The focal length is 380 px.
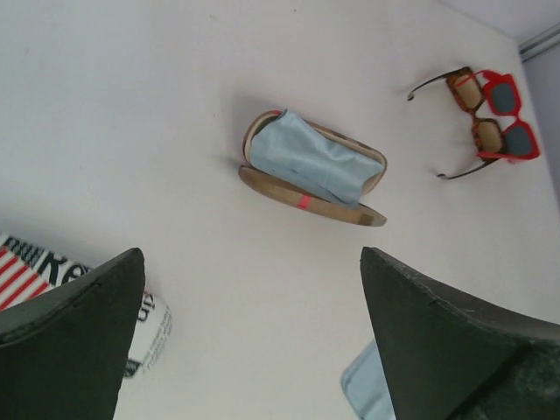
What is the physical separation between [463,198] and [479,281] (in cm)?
11.7

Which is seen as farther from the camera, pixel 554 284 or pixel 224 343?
pixel 554 284

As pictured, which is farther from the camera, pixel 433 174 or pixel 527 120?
pixel 527 120

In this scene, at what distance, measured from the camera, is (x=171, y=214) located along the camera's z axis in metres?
0.317

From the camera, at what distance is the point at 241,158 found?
1.208 ft

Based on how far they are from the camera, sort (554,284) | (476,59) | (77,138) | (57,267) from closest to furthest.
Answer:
1. (57,267)
2. (77,138)
3. (554,284)
4. (476,59)

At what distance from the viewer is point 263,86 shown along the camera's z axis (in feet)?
1.328

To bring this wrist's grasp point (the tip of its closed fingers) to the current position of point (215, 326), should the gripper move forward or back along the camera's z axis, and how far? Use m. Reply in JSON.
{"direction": "forward", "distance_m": 0.165}

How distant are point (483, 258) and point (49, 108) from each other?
0.549 metres

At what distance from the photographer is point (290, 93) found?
0.422 metres

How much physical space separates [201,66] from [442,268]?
1.226 feet

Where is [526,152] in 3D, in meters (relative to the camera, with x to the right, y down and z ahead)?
(0.384, -0.090, 0.610)

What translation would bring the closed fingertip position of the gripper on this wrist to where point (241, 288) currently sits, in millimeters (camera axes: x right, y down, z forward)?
(-24, 51, 186)

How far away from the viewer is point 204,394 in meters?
0.296

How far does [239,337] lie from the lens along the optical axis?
32.3 centimetres

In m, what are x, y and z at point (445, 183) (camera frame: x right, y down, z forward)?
(0.228, -0.037, 0.536)

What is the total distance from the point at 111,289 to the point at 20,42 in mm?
279

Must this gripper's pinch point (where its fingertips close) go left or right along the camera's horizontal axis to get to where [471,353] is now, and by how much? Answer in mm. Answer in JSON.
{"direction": "right", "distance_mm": 49}

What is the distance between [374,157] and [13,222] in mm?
324

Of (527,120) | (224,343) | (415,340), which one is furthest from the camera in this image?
(527,120)

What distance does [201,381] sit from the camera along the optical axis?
0.297 metres

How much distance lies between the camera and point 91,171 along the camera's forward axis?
29.0cm

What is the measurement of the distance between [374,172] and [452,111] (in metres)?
0.270

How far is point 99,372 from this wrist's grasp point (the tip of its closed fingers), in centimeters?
6.7

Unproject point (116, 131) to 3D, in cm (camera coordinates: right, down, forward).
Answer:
(-13.7, -6.6, 30.9)

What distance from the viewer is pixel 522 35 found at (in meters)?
0.763
